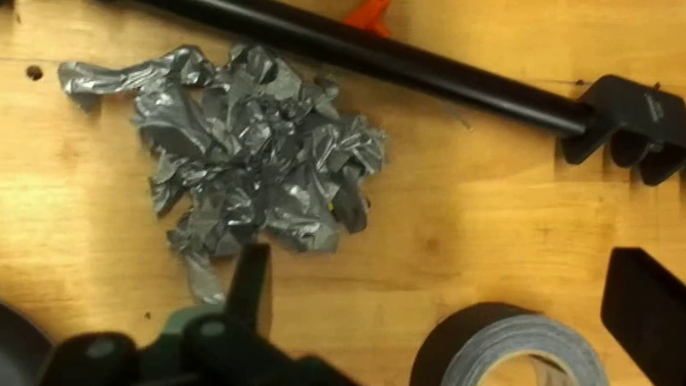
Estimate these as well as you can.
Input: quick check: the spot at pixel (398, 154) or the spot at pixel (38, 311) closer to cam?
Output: The spot at pixel (38, 311)
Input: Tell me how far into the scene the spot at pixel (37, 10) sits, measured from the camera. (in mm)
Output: 376 mm
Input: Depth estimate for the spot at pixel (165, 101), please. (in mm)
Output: 348 mm
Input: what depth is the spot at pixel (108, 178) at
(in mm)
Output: 389 mm
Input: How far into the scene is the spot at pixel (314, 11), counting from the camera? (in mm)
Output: 423 mm
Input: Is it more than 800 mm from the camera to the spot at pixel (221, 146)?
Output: No
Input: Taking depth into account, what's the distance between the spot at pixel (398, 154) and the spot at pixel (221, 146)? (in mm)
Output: 139 mm
